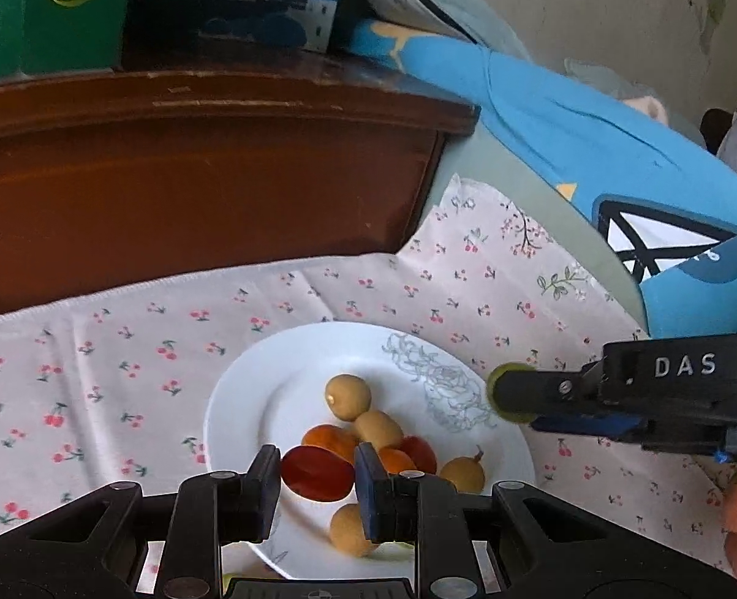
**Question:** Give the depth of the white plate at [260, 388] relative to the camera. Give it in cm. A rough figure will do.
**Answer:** About 27 cm

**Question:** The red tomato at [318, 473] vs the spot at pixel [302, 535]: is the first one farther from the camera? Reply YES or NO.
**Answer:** NO

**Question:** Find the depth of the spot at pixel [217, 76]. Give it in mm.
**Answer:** About 246 mm

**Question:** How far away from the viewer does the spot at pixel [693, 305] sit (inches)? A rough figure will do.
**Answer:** About 11 in

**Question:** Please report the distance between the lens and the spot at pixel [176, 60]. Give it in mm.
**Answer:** About 268 mm

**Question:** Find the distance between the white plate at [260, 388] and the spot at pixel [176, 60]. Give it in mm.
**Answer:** About 233 mm

